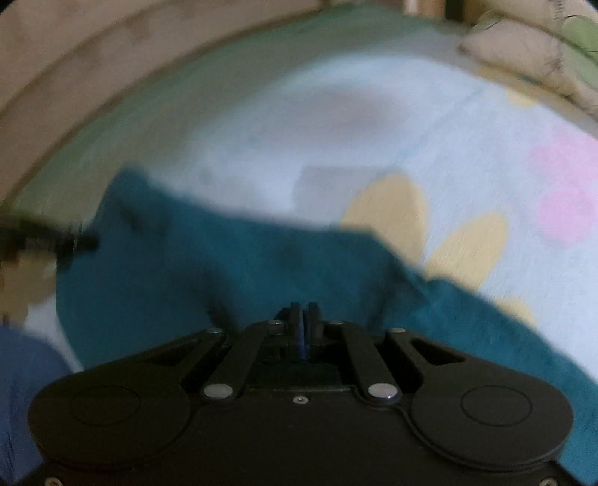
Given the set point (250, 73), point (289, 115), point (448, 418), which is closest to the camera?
point (448, 418)

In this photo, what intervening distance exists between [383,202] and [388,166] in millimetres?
51

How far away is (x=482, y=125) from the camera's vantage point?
291mm

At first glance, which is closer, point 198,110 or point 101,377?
point 101,377

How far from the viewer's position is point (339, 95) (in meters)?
0.364

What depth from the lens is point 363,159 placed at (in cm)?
27.5

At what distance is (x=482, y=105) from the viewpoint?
322mm

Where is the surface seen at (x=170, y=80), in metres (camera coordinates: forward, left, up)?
(0.526, 0.315, 0.413)

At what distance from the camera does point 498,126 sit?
28.8 cm

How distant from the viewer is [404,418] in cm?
4.8

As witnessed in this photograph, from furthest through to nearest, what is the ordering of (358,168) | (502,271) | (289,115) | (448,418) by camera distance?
(289,115) → (358,168) → (502,271) → (448,418)

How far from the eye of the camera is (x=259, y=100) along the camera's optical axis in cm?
39.5

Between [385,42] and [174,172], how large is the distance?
1.935 ft

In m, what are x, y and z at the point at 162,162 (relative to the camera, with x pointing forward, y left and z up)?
(0.347, 0.197, 0.128)

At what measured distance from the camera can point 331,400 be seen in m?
0.056

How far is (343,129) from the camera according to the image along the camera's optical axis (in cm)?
31.1

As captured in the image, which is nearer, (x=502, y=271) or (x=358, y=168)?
(x=502, y=271)

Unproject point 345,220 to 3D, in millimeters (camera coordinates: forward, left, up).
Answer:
(233, -37, 26)

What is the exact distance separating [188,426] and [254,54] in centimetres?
76.2

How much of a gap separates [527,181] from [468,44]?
0.363m

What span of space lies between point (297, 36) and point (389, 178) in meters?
0.674

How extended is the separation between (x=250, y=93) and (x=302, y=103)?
0.119 metres
